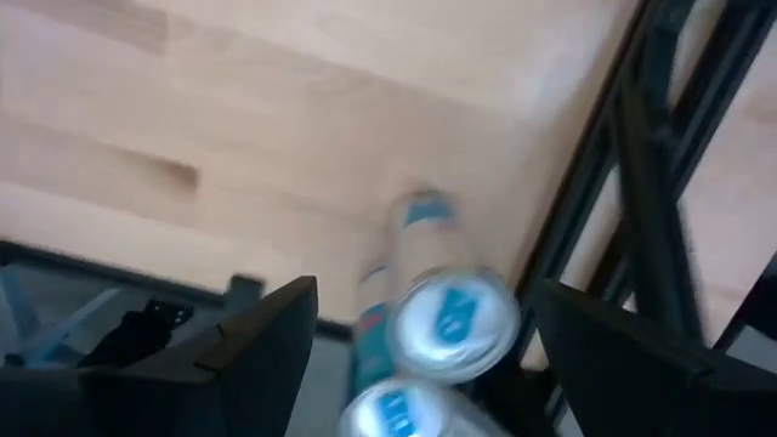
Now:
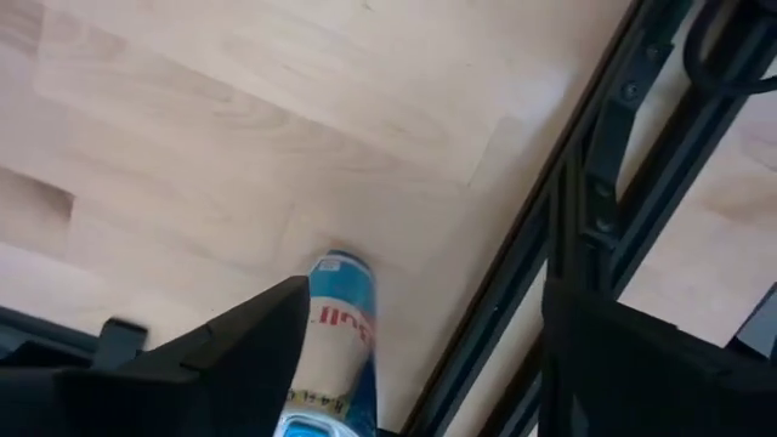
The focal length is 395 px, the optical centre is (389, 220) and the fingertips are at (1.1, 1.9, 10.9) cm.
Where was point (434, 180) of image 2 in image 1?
[499, 120]
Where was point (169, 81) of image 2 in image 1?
[271, 62]
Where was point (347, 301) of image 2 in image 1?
[442, 218]
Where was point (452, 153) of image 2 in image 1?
[513, 95]
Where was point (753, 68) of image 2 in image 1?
out of view
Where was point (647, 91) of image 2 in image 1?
[688, 14]
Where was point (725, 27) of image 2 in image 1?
out of view
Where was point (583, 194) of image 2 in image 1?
[640, 107]
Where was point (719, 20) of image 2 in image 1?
out of view
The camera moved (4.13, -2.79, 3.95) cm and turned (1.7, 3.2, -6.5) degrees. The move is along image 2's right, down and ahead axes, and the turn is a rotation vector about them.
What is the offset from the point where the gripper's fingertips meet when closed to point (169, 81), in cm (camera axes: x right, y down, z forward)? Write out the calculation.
Match in image 1: (271, 62)
Lens distortion: small
Corrected for the turn = (271, 62) rotated by (-1.7, -3.2, 6.5) degrees = (266, 59)
Shift in x = 266 - 169 = 97 px
Pixels from centre = 266 - 389 = -123 px
Depth = (focal length * move right - pixels from centre * move ahead) / shift = (395 * 4.13 - (-123) * 3.95) / 97 = (1631.35 - (-485.85)) / 97 = 2117.2 / 97 = 21.8 cm
Right of the camera = (x - centre x) * depth / focal length = (169 - 389) * 21.8 / 395 = -12.1 cm
Down from the camera = (y - centre y) * depth / focal length = (81 - 220) * 21.8 / 395 = -7.7 cm
Offset = (right, down, depth) - fingertips = (-12.1, -7.7, 21.8) - (1.1, 1.9, 10.9) = (-13.2, -9.6, 10.9) cm
Between the fingers? no
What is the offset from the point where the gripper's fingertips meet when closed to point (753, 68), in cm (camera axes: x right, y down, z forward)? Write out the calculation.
Match in image 1: out of view, so can't triangulate
Estimated depth ≈ 20.3 cm
Right of the camera ≈ 19.0 cm
Down from the camera ≈ -7.9 cm
Offset = (right, down, depth) - fingertips = (19.0, -7.9, 20.3) - (1.1, 1.9, 10.9) = (17.9, -9.8, 9.4) cm
Between the fingers? no
